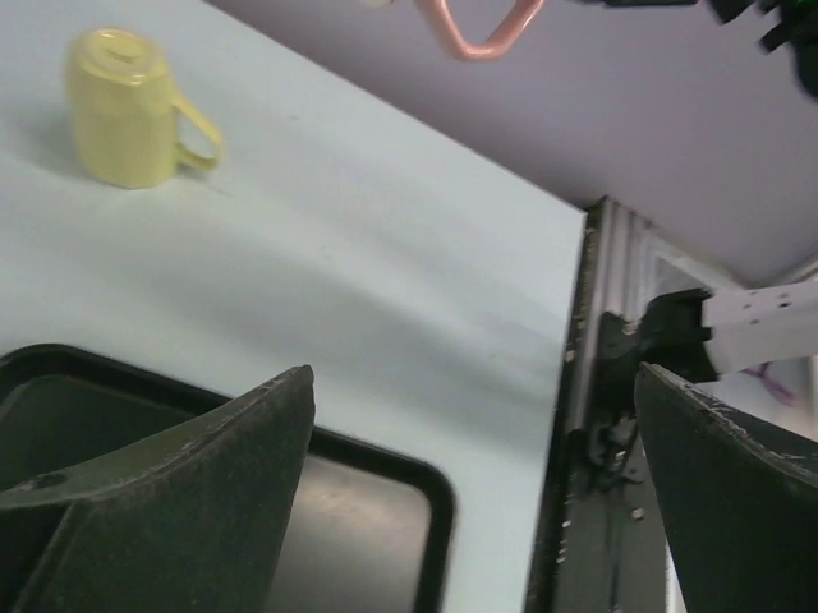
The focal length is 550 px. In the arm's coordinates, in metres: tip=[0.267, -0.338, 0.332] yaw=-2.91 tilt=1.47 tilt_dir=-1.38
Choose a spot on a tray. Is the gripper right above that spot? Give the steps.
Tray: pixel (59, 405)
Spot straight below the gripper: (290, 563)
Offset right in the picture: about -0.174 m
Offset up in the picture: about 0.089 m
Picture right, in the arm's axes = (cos(yaw), sin(yaw)) = (cos(-2.91), sin(-2.91)) = (-0.973, -0.230)
Picture up, in the arm's axes = (-sin(yaw), cos(yaw)) = (0.230, -0.973)
Move = offset right * picture right + offset up * picture up = -0.174 * (-0.973, -0.230) + 0.089 * (0.230, -0.973) = (0.190, -0.047) m
New position = tip + move = (0.267, -0.338) + (0.190, -0.047) = (0.457, -0.385) m
Distance to move = sqrt(0.190^2 + (-0.047)^2) = 0.196 m
Lined up (within 0.02 m)? 0.196 >= 0.02, so no
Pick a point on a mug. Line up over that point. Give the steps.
Mug: pixel (127, 101)
Spot straight below the gripper: (290, 563)
Offset right in the picture: about -0.193 m
Offset up in the picture: about 0.298 m
Picture right, in the arm's axes = (cos(yaw), sin(yaw)) = (cos(-2.91), sin(-2.91)) = (-0.973, -0.230)
Picture up, in the arm's axes = (-sin(yaw), cos(yaw)) = (0.230, -0.973)
Move = offset right * picture right + offset up * picture up = -0.193 * (-0.973, -0.230) + 0.298 * (0.230, -0.973) = (0.256, -0.246) m
New position = tip + move = (0.267, -0.338) + (0.256, -0.246) = (0.523, -0.584) m
Distance to move = sqrt(0.256^2 + (-0.246)^2) = 0.355 m
Lined up before the move (within 0.02 m)? 0.355 >= 0.02, so no
